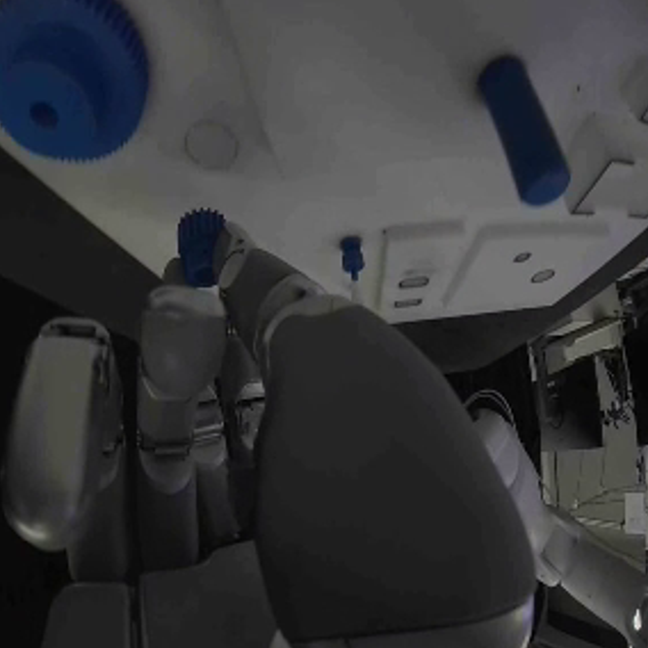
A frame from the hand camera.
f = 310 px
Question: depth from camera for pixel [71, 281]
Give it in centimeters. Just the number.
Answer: 19.2

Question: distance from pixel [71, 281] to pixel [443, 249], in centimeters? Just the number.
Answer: 27.4

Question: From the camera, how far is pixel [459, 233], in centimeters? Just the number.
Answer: 17.6

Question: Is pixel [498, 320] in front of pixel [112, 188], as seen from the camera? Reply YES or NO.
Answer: NO

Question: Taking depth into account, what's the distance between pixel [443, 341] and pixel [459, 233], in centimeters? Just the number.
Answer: 27.8

